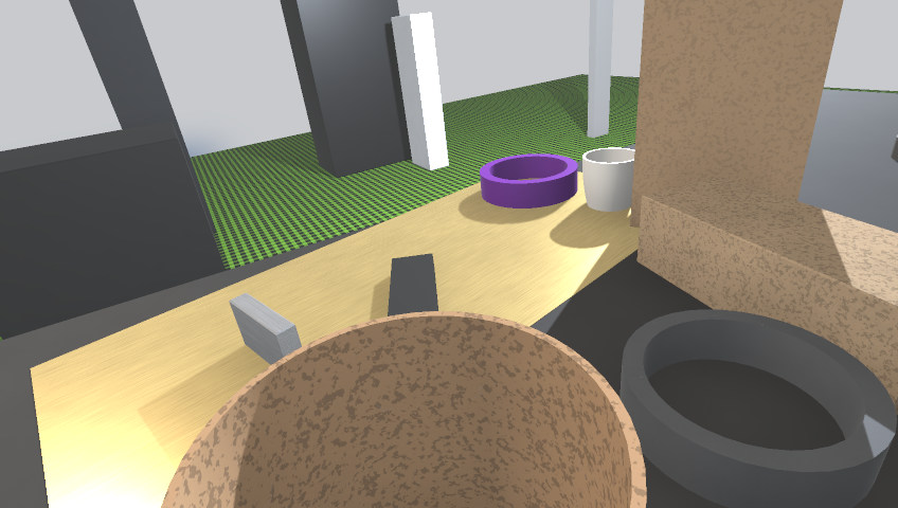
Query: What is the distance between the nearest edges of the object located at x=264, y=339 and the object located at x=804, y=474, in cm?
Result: about 16.0 cm
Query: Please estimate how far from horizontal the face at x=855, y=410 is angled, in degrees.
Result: about 90°
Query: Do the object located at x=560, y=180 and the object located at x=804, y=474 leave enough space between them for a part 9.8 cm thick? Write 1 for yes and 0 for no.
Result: 1
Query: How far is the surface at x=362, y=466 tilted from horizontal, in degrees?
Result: about 87°
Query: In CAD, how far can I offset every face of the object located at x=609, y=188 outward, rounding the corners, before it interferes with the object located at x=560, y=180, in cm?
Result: about 1.4 cm
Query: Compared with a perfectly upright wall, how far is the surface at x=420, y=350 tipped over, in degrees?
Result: about 3°
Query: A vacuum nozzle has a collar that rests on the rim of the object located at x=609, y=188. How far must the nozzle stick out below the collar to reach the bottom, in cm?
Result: about 4.0 cm
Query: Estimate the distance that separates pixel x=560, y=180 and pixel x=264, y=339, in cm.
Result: about 28.7 cm
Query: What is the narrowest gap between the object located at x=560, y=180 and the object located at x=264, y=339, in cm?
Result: about 24.3 cm
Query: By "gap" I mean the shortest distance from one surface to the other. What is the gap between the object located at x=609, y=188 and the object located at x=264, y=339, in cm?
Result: about 27.2 cm
